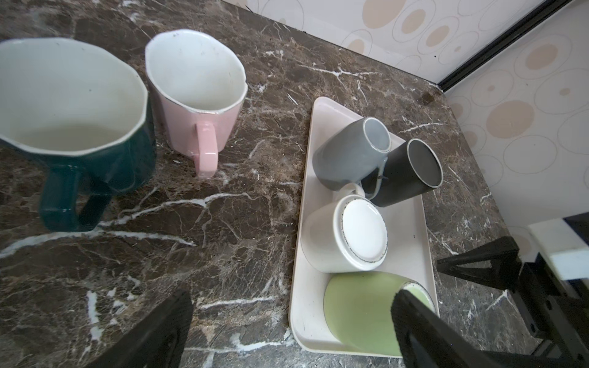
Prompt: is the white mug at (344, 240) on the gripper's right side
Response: yep

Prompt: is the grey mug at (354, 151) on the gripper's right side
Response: yep

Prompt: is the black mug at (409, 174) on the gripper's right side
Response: yep

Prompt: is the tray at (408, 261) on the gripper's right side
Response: yep

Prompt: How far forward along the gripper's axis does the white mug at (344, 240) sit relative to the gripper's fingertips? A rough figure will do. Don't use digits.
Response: four inches

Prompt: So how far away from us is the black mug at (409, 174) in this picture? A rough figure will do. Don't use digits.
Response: twelve inches

